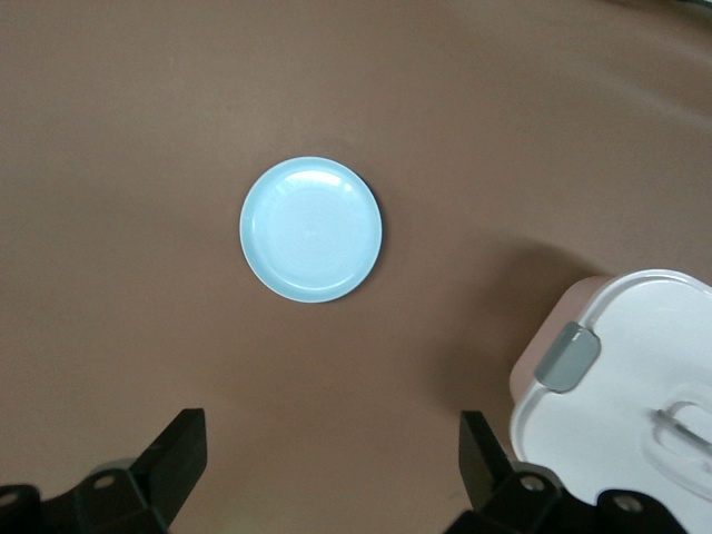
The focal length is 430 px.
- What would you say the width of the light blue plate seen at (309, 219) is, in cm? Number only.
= 18.4
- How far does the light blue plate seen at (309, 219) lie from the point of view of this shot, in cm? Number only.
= 55.8
